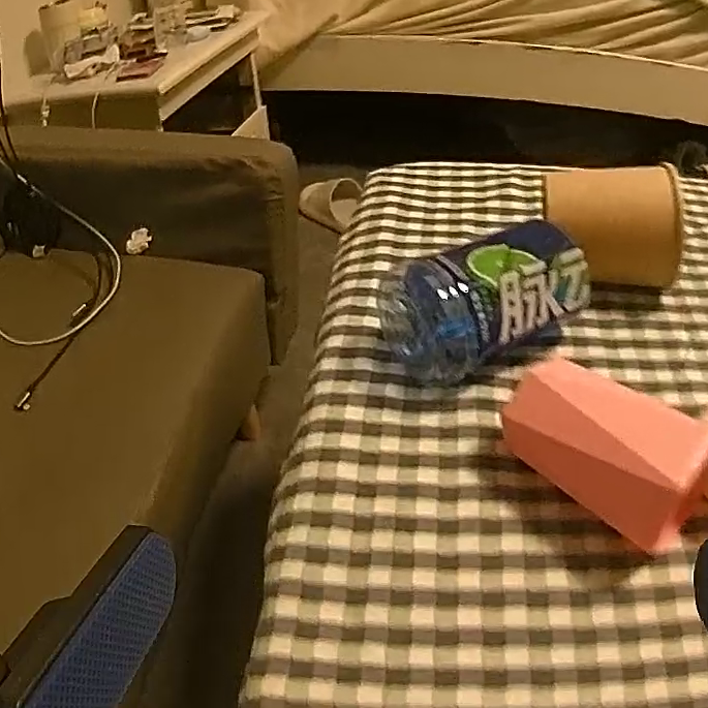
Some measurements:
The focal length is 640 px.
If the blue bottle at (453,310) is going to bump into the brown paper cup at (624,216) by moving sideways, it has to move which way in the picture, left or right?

right

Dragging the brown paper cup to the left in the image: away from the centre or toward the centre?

toward the centre

